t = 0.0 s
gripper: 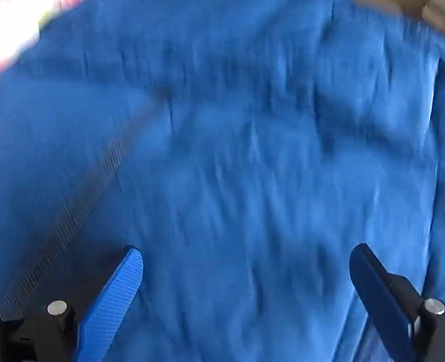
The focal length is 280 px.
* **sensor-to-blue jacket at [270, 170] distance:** 142mm
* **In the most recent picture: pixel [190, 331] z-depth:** 103mm
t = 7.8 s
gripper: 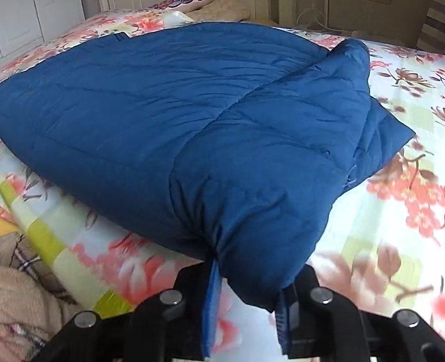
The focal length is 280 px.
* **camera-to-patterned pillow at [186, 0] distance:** 1067mm
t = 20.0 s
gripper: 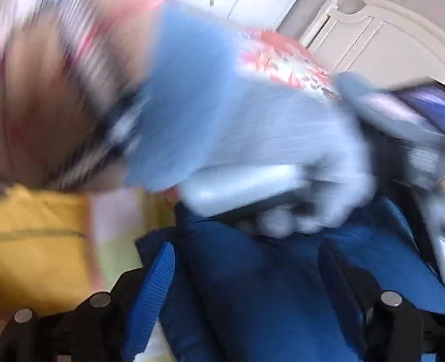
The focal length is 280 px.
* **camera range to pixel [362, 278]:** 87mm
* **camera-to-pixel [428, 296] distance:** 136mm
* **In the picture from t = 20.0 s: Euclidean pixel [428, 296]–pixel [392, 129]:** 112mm
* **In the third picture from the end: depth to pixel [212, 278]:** 114mm
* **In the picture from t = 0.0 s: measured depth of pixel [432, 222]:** 123mm
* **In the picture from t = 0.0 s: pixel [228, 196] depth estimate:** 135mm
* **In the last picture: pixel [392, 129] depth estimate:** 125mm
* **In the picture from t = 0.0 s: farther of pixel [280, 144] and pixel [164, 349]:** pixel [280, 144]
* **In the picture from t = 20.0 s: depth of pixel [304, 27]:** 1776mm
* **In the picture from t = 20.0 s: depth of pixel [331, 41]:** 1537mm
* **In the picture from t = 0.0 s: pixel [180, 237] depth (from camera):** 125mm
